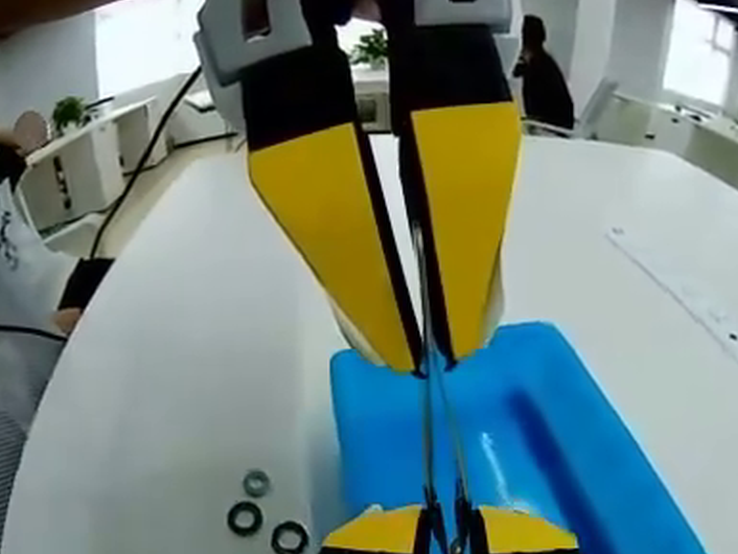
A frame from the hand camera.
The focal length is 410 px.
How far is the spot at (376, 369) from me, looking through this camera? Round it.
Answer:
0.20 m
How far is the washers located at (246, 516) from me, looking through this camera? Round it.
Answer:
0.17 m
How far is the blue container located at (606, 493) from me, looking through this camera? Round it.
Answer:
0.14 m
How far is the spot at (541, 184) from me, looking through this camera? Round it.
Answer:
0.54 m
How far is the spot at (365, 319) from me, looking through this camera? Round it.
Answer:
0.07 m
How far is the spot at (434, 236) from me, looking through this camera? Round it.
Answer:
0.07 m
Who's closer to the camera, the spot at (361, 265) or the spot at (299, 430)?
Answer:
the spot at (361, 265)
Need depth of the spot at (177, 68) from the camera. Round it.
Answer:
3.73 m
